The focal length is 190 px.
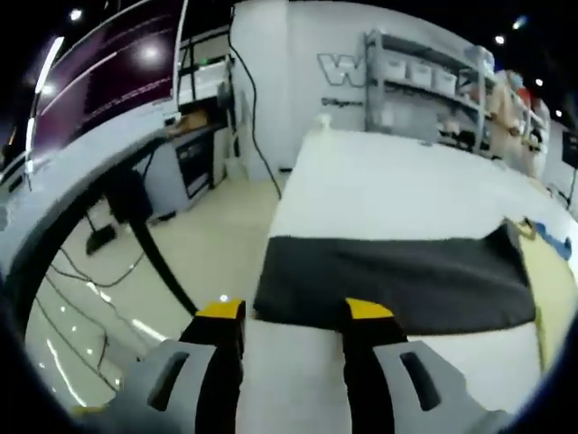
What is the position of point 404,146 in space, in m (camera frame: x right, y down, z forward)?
(0.422, -0.270, 0.607)

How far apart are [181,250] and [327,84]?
2.49m

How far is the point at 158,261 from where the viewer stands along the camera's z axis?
1.135 ft

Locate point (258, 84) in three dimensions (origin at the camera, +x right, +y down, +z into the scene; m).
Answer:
(-0.410, -1.585, 1.879)

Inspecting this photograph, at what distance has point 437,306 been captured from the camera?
109mm

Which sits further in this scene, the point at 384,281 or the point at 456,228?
the point at 456,228

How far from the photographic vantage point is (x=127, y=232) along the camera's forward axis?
150.1 centimetres

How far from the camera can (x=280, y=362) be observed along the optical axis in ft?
0.31

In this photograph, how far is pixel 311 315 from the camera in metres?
0.12

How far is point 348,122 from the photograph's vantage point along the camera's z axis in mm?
2284

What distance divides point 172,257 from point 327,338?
5.085ft

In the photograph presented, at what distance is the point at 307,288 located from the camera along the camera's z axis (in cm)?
13.9

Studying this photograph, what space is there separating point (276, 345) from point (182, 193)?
1.87 metres

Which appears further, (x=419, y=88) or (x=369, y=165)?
(x=419, y=88)

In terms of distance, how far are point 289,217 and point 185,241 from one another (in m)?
1.53

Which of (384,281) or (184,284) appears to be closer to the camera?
(384,281)

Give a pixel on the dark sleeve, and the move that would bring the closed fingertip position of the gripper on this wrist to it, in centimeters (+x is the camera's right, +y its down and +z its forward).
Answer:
(397,285), offset (8.7, 0.4, 0.7)

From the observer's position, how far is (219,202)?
6.470 ft
